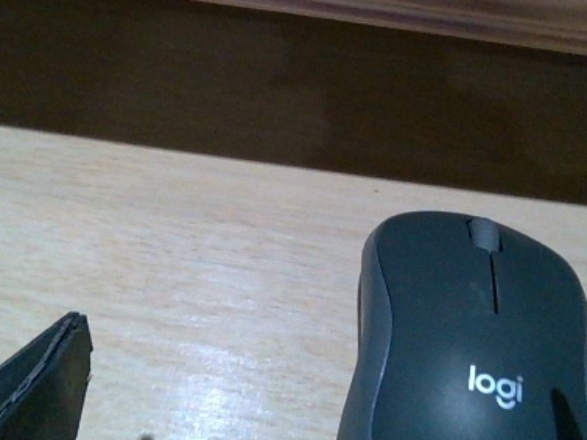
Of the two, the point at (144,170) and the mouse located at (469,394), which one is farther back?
the point at (144,170)
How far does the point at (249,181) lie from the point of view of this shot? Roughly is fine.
~204 millimetres
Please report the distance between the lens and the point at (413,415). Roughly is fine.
~125 millimetres
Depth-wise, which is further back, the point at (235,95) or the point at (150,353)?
the point at (235,95)
